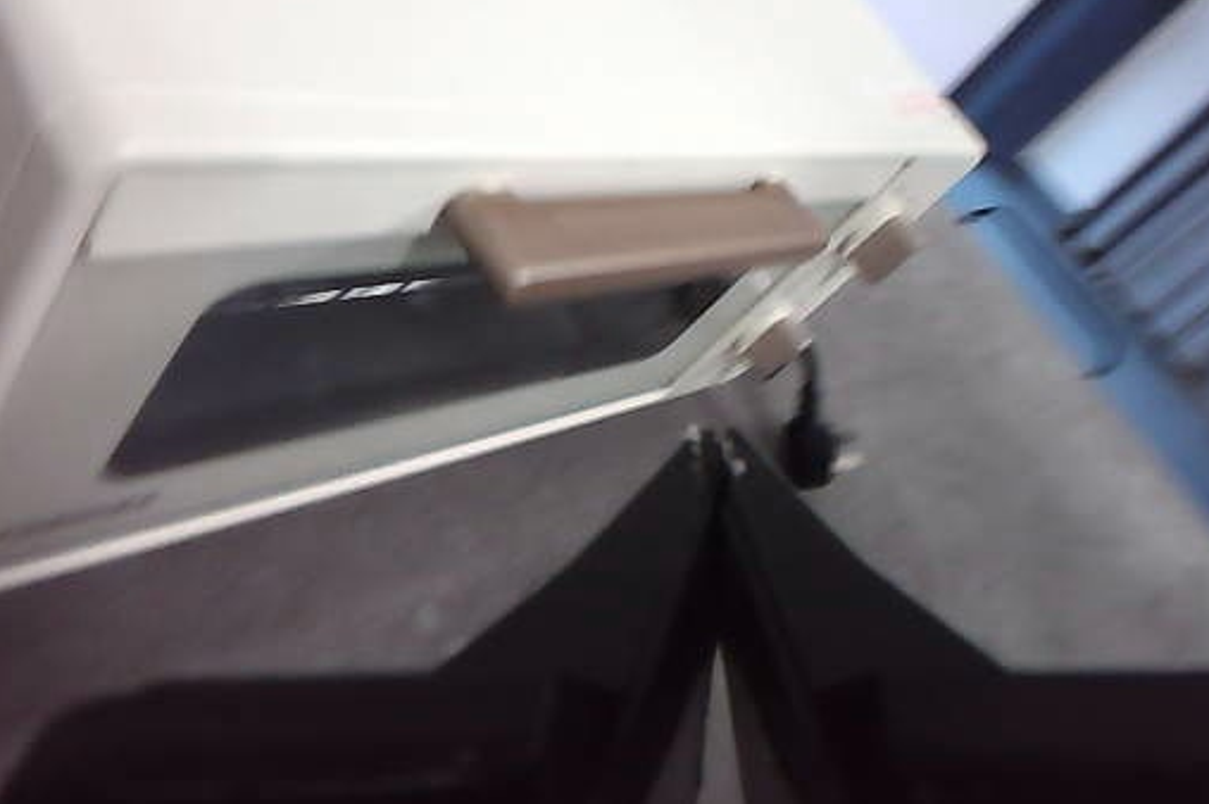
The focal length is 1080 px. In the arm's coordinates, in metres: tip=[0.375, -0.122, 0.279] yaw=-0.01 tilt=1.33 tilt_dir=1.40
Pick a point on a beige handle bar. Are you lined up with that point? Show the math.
Beige handle bar: at (634, 239)
Spot straight below the gripper: (481, 753)
Offset right in the picture: about 0.020 m
Offset up in the picture: about 0.145 m
Picture right, in the arm's axes = (cos(yaw), sin(yaw)) = (cos(-0.01), sin(-0.01)) = (1.000, -0.010)
Picture up, in the arm's axes = (-sin(yaw), cos(yaw)) = (0.010, 1.000)
Move = offset right * picture right + offset up * picture up = 0.020 * (1.000, -0.010) + 0.145 * (0.010, 1.000) = (0.021, 0.145) m
Target = tip + move = (0.375, -0.122) + (0.021, 0.145) = (0.396, 0.023) m
Length of the move = sqrt(0.021^2 + 0.145^2) = 0.147 m
Lined up (within 0.02 m)? 0.147 >= 0.02, so no
